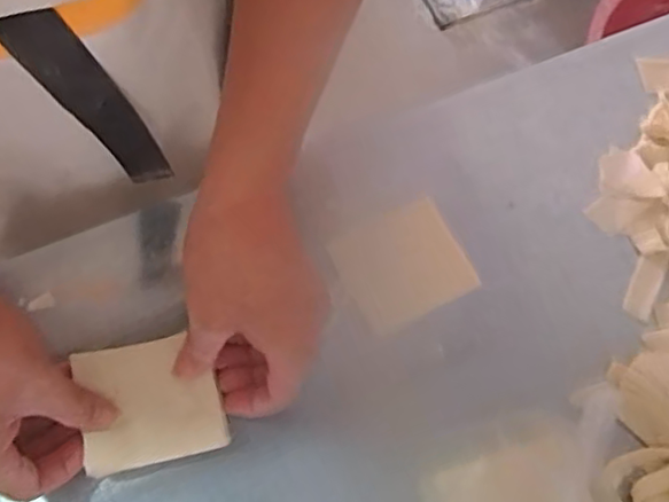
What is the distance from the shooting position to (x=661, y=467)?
479 mm

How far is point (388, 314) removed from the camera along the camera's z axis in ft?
1.681

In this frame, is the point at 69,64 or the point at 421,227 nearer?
the point at 69,64

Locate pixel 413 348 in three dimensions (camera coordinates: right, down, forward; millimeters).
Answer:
(54, 69, 505)

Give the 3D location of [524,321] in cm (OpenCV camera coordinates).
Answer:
(13.4, 5.0, 51.9)

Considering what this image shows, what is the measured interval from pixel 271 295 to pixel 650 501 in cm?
29.0

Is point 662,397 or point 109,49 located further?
point 662,397

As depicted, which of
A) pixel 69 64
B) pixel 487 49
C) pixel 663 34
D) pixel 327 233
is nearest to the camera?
pixel 69 64

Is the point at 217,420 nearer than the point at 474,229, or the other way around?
the point at 217,420

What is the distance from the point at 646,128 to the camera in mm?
583

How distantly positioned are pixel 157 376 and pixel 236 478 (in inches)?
3.37

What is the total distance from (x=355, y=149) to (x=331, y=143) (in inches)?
0.74

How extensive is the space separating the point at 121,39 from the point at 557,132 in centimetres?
34.8

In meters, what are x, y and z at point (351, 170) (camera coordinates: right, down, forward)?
(0.012, -0.060, 0.539)

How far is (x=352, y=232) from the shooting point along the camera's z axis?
52.5cm

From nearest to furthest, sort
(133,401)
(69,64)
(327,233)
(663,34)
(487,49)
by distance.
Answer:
(69,64) < (133,401) < (327,233) < (663,34) < (487,49)

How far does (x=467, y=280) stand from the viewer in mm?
520

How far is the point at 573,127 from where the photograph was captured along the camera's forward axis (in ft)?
1.907

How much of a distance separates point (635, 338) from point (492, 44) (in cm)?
124.1

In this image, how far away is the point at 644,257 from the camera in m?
0.545

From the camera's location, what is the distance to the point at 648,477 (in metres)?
0.476

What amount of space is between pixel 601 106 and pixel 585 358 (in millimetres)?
209

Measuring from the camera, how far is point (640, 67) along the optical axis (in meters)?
0.604
